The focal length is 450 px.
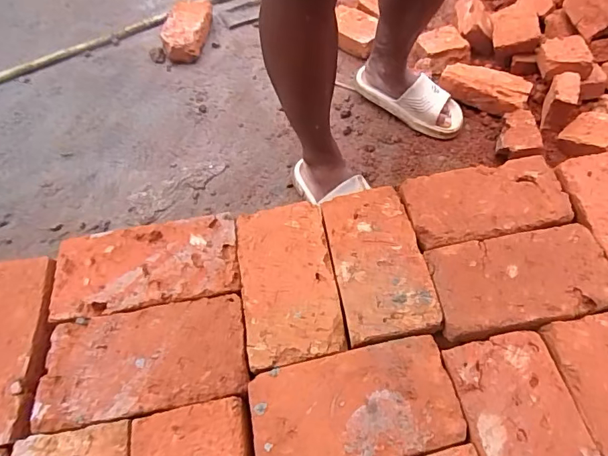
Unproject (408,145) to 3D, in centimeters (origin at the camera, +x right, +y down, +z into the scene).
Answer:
(23.8, -18.5, 99.6)

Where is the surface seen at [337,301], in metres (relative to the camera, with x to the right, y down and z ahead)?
(0.038, 0.079, 0.492)

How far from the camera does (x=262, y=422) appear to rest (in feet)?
1.42

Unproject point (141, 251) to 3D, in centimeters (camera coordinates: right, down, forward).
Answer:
(-18.3, 2.7, 54.6)

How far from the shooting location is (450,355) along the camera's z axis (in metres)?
0.44

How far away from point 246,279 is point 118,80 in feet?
3.04

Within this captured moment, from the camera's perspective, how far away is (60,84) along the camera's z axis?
123.4 cm

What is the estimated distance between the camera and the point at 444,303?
1.542 feet

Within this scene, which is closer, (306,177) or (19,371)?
(19,371)

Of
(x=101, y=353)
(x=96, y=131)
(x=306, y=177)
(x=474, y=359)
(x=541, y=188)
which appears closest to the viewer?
(x=474, y=359)

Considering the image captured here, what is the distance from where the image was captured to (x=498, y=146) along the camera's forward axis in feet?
3.17

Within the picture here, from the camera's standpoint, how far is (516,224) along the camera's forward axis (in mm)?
514

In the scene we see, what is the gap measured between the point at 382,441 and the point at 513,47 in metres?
1.00

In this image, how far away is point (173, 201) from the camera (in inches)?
38.91

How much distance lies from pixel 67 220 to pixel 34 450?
62.9 cm

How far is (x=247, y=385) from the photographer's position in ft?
1.52

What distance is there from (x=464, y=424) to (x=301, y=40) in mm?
522

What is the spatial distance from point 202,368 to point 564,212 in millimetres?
447

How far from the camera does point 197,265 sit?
52.5cm

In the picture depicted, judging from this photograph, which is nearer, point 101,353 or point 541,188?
point 101,353

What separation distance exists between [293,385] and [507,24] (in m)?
1.00

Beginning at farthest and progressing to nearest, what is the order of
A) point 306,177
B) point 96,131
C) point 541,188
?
point 96,131 > point 306,177 > point 541,188

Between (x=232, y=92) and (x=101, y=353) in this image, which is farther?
(x=232, y=92)
